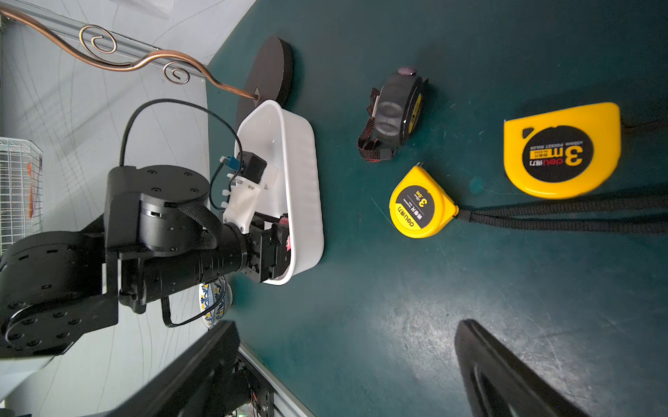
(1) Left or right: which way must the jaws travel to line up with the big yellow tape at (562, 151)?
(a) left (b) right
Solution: b
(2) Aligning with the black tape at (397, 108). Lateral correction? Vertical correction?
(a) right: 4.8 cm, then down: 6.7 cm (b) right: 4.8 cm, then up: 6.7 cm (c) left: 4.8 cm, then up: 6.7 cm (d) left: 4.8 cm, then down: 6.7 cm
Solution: b
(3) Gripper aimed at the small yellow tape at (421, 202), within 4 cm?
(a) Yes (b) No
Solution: b
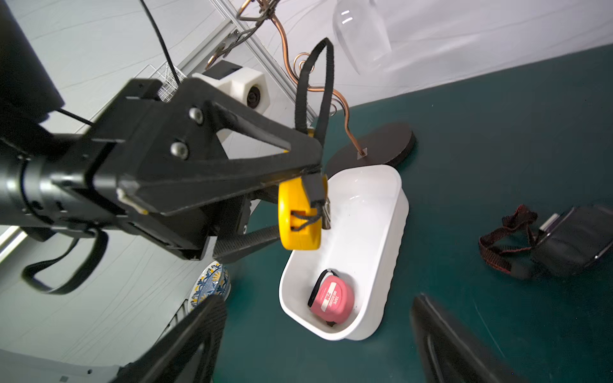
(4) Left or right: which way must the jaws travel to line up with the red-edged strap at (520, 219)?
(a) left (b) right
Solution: b
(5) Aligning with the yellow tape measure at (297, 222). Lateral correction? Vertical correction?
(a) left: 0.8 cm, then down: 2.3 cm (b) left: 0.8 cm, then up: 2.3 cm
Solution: b
